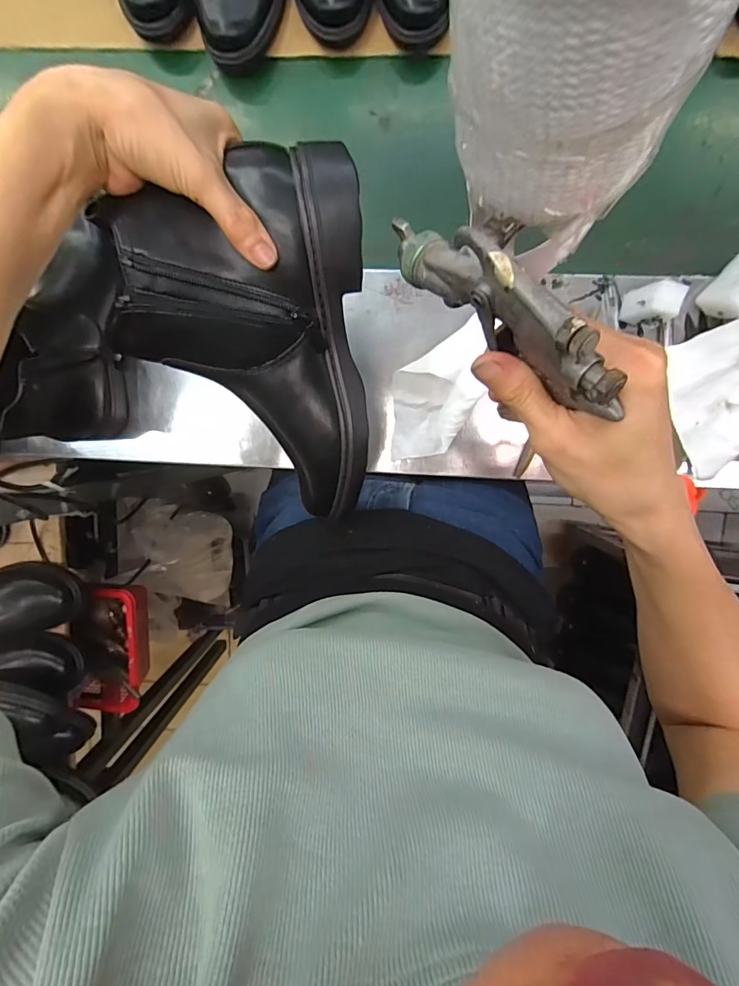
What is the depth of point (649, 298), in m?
0.46
